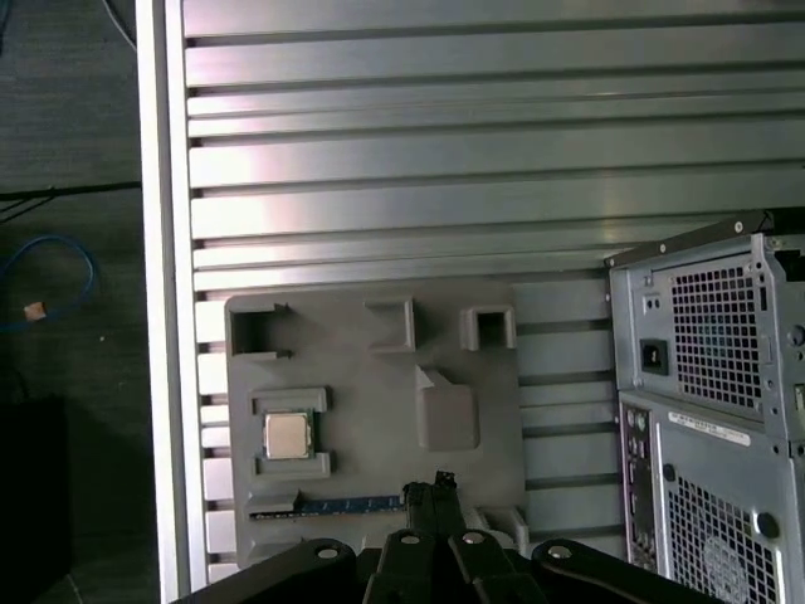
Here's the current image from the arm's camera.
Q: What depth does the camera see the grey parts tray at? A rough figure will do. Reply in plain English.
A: The camera is separated from the grey parts tray by 37 centimeters.
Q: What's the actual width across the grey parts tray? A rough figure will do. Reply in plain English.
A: The width across the grey parts tray works out to 21 centimeters.
